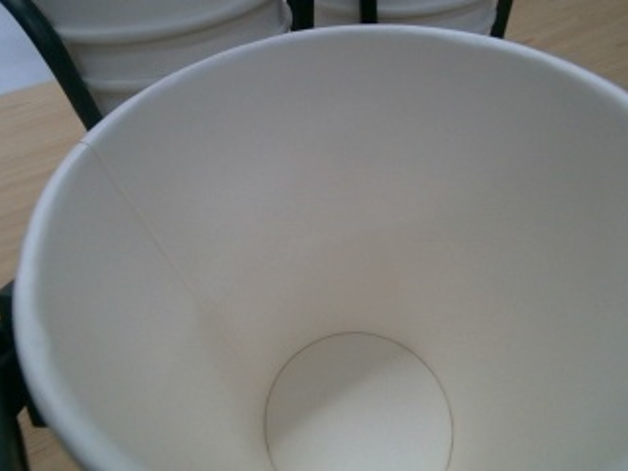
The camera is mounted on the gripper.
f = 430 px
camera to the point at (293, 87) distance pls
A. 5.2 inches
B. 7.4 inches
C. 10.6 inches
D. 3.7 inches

D

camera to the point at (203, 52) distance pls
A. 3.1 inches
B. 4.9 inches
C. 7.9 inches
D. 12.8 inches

B

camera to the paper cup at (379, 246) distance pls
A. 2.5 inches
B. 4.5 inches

B

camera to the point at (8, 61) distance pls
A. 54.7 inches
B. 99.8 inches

A

